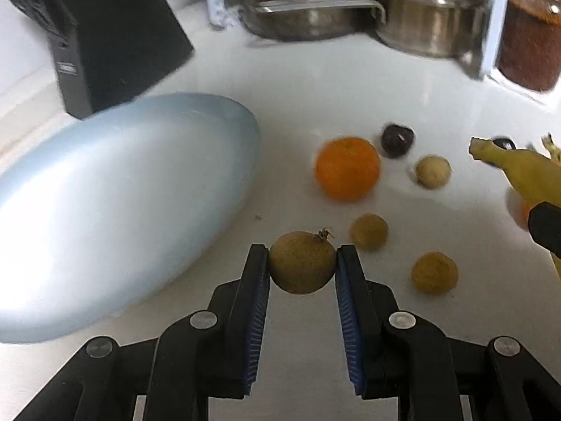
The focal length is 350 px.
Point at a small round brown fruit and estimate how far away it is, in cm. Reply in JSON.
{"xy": [301, 258], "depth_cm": 11.1}
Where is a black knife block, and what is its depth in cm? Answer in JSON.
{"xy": [122, 38], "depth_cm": 32.4}
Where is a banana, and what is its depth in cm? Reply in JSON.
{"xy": [534, 174], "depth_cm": 13.5}
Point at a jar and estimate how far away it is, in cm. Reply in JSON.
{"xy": [543, 18], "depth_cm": 29.3}
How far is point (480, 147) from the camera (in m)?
0.159
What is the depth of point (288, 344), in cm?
17.5
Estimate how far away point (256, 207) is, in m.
0.251
